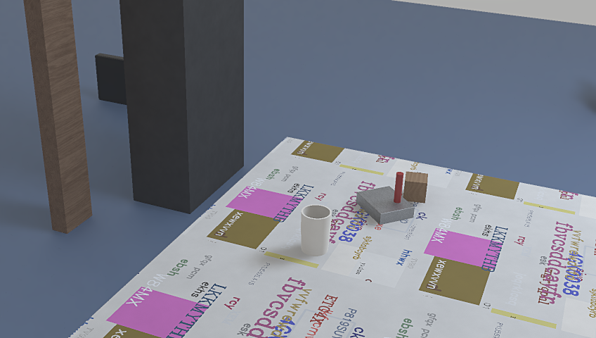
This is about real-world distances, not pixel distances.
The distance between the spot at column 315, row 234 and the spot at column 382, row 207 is 161 millimetres.
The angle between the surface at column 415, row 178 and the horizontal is 1°.
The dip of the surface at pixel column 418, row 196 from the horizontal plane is 90°.
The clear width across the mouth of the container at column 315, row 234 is 39 millimetres.
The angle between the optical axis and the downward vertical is 64°.
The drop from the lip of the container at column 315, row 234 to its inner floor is 60 millimetres.
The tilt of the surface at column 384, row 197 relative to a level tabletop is 0°.
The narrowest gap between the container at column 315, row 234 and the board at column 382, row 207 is 107 millimetres.
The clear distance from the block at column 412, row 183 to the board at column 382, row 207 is 14 millimetres.
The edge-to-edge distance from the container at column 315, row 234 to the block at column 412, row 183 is 194 millimetres.
